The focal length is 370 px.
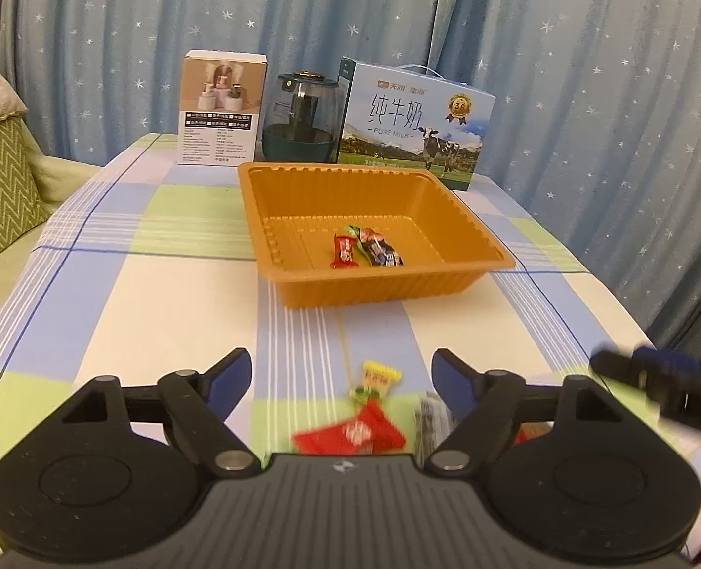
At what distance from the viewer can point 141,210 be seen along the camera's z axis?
41.1 cm

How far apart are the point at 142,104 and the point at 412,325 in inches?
37.80

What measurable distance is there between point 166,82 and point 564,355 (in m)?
1.065

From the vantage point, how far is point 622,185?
0.856 m

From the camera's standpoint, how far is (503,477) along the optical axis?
0.054 meters

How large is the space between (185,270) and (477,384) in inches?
12.78

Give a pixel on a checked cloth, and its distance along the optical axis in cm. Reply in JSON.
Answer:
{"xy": [119, 292], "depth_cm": 30.2}

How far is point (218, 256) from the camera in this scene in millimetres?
377

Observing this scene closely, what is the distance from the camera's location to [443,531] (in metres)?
0.045

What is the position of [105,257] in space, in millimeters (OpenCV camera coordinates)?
(-262, -26, 332)

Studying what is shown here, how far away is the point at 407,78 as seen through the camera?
1.763 ft

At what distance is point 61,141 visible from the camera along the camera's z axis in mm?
919

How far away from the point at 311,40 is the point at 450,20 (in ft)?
1.070

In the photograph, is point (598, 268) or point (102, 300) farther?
point (598, 268)

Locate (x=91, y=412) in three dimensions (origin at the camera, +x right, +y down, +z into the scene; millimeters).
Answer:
(-66, 34, 74)

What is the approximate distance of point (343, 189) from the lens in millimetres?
465

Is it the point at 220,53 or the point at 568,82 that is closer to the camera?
the point at 220,53

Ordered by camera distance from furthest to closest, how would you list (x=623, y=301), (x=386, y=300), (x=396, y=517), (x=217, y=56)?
(x=623, y=301) → (x=217, y=56) → (x=386, y=300) → (x=396, y=517)
